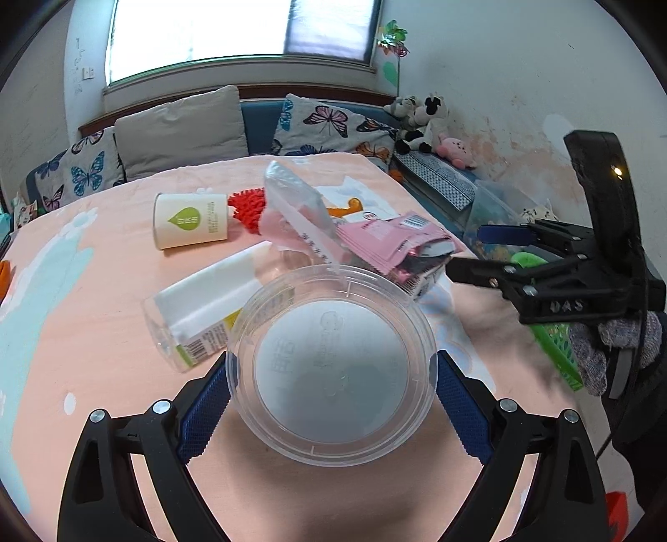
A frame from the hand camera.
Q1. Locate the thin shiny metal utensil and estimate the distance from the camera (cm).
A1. not in this picture

Q2. Hey, which is nearer the camera, point (414, 415) or point (119, 310)?
A2. point (414, 415)

Q3. how far away is the paper cup from the camera in this shot
Give it in cm.
A3. 22.7

Q4. At what distance from the camera does point (202, 145) appear, in cm?
A4. 85.3

Q5. Which is closest to the camera between point (277, 97) and the pink wrapper?
A5. pink wrapper

